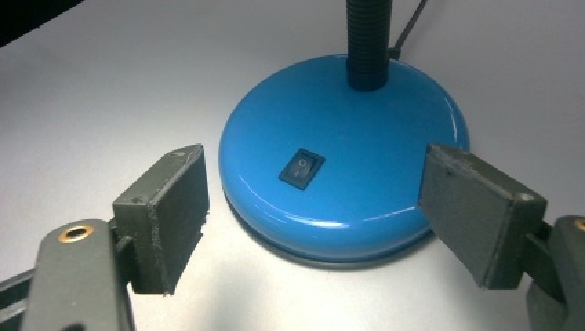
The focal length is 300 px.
length (the black rocker switch at (300, 171)): 2.0 centimetres
